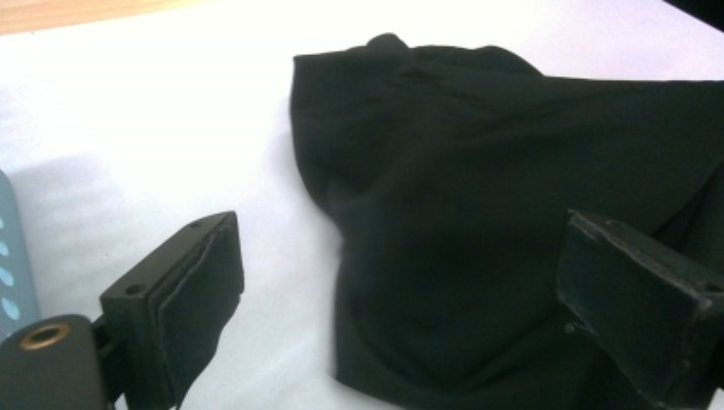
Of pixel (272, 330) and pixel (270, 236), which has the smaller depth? pixel (272, 330)
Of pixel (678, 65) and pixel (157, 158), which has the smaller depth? pixel (157, 158)
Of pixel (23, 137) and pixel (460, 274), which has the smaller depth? pixel (460, 274)
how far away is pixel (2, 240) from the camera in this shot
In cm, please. 15.2 centimetres
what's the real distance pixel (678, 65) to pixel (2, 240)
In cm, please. 52.1 centimetres
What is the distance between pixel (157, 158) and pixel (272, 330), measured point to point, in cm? 12.3 centimetres
